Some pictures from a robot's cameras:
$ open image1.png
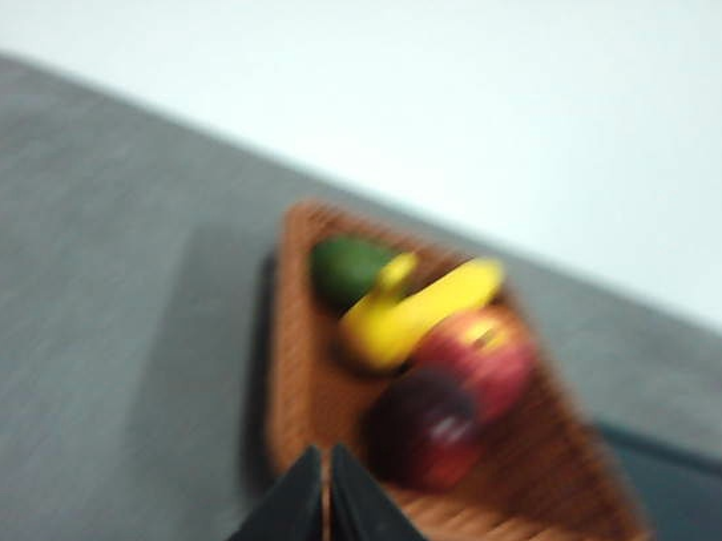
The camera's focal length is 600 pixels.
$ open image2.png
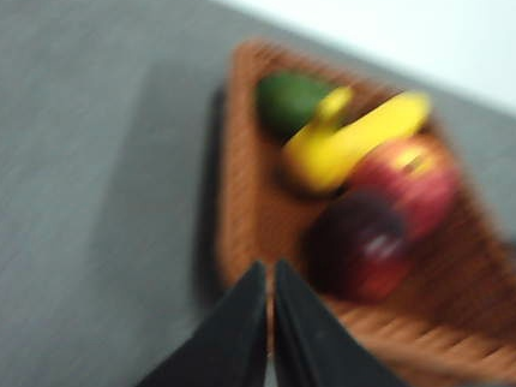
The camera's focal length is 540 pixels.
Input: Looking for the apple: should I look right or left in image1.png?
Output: right
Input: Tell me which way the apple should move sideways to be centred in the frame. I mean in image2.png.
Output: left
